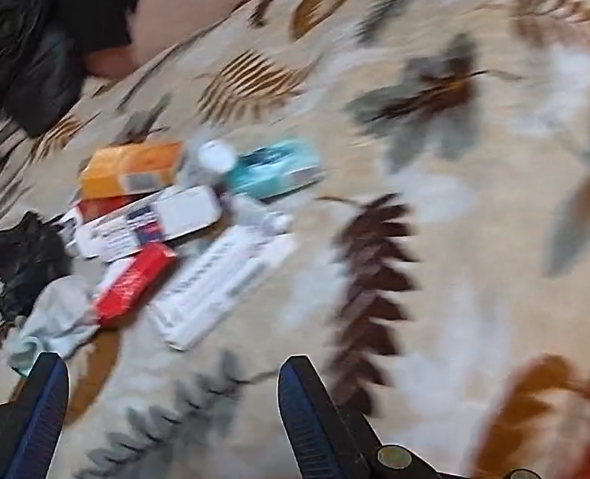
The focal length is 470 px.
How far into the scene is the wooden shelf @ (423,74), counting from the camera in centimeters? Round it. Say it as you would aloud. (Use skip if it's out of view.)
skip

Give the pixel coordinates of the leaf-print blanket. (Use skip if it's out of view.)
(524,189)

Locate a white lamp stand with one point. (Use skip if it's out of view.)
skip

